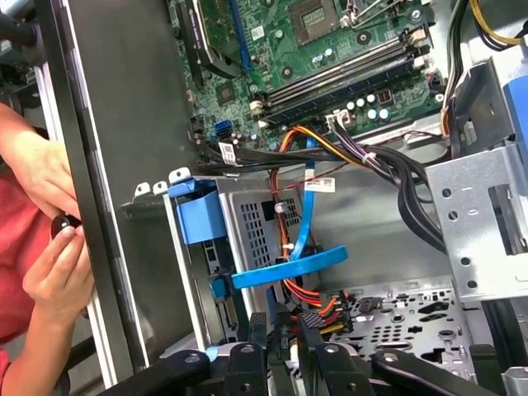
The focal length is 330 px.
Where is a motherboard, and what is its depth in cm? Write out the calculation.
Pixel: (272, 65)
Edge pixels: (184, 75), (440, 75)
Apparent span = 440 − 184 = 256 px
True span ≈ 26.2 cm
Distance = focal length × true span / apparent span = 330 × 26.2 / 256 = 33.8 cm
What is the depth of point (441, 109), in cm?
25.5
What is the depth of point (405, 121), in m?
0.282
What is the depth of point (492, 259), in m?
0.134
